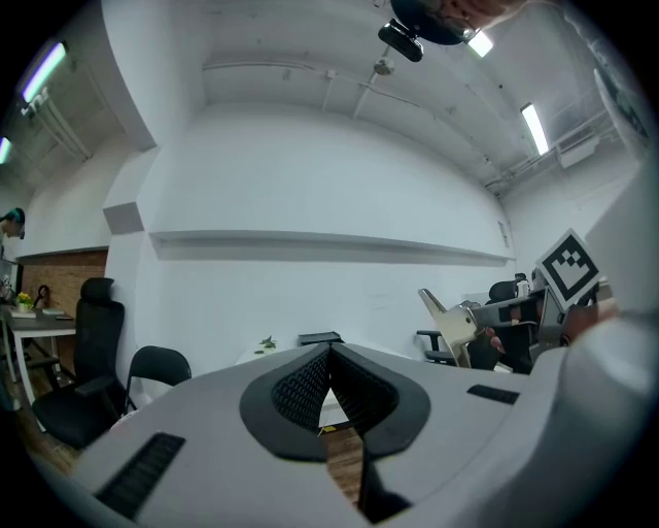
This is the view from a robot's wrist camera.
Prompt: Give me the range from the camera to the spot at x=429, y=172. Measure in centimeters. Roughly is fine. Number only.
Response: 164

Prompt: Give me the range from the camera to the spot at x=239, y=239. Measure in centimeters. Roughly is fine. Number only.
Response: 103

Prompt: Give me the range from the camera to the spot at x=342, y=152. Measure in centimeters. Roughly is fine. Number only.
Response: 128

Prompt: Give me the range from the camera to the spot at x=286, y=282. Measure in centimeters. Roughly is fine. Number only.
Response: 106

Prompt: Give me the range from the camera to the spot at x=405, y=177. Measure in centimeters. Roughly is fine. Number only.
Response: 144

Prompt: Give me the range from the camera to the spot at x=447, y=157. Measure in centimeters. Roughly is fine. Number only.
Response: 197

